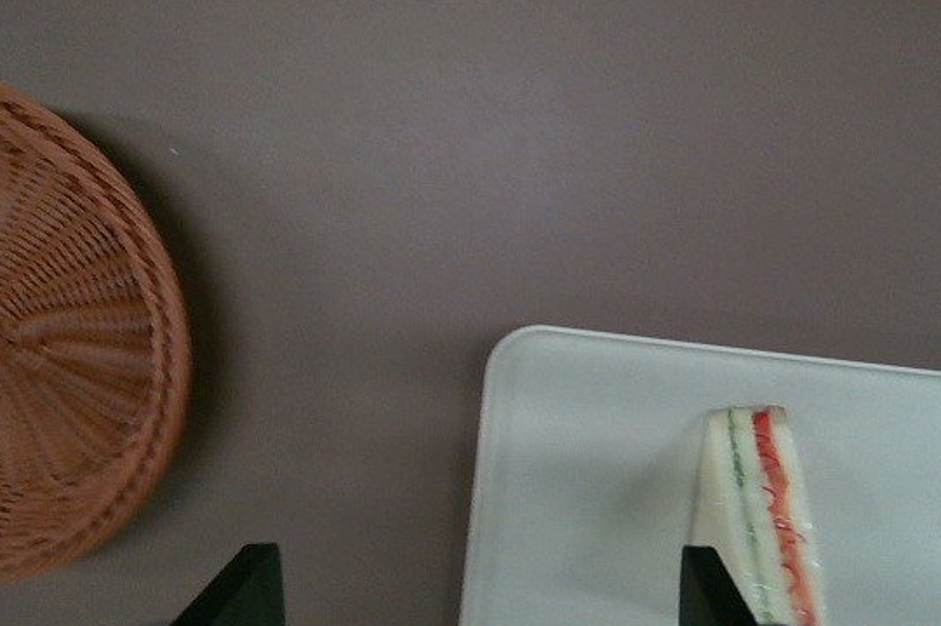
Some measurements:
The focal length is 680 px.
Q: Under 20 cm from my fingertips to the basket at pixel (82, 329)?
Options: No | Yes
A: No
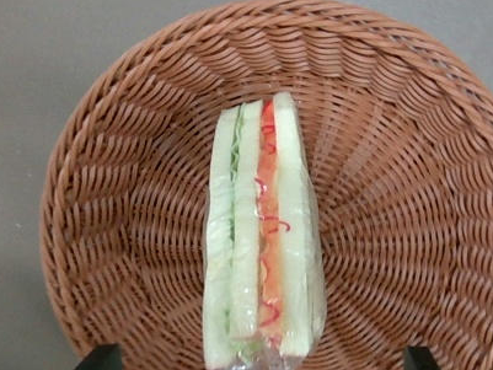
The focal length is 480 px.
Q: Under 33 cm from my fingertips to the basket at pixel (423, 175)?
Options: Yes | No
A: Yes
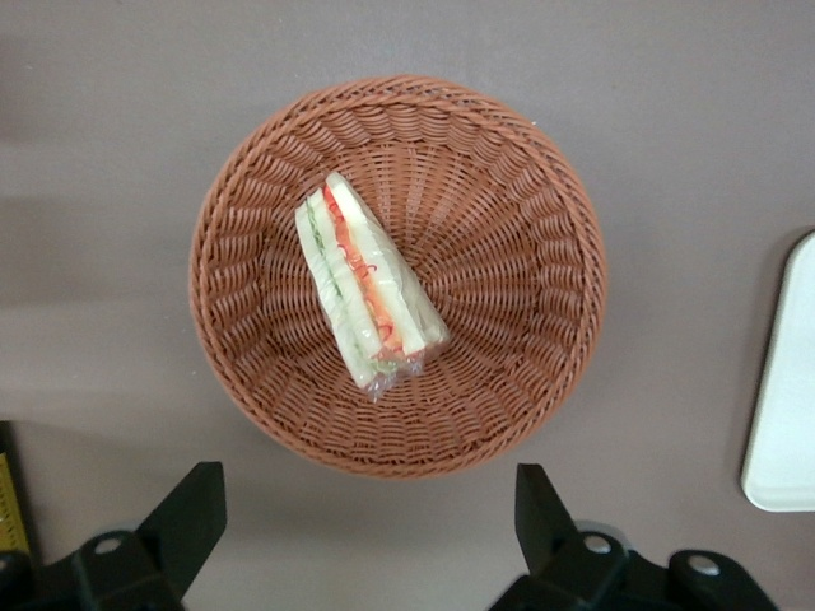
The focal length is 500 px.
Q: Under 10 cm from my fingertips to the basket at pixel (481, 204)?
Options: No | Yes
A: No
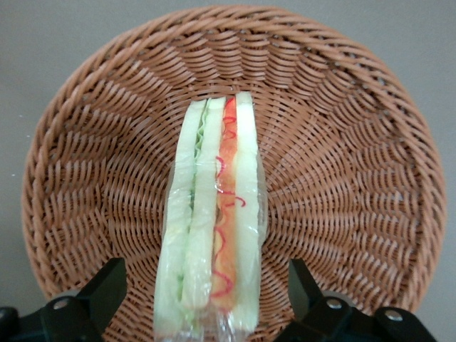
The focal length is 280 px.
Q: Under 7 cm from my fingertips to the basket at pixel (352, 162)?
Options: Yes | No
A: No
